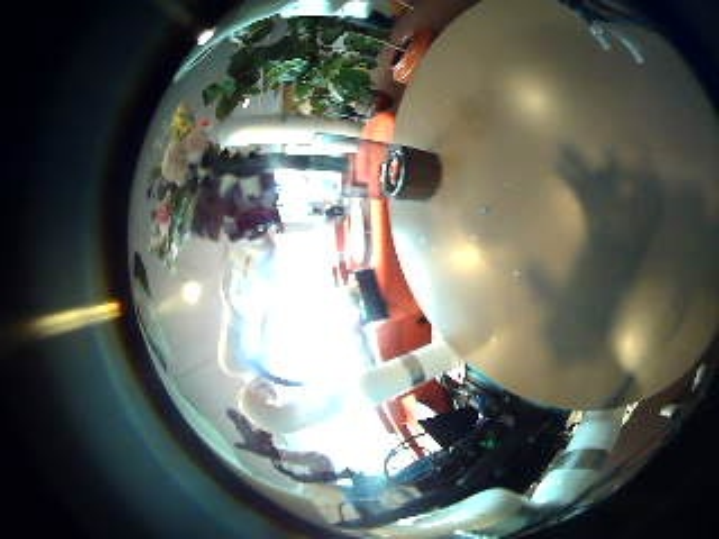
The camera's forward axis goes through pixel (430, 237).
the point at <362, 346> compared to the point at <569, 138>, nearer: the point at <569, 138>
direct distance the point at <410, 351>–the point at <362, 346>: 2.500 m
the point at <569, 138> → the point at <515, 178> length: 0.092 m
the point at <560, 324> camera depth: 0.169 m
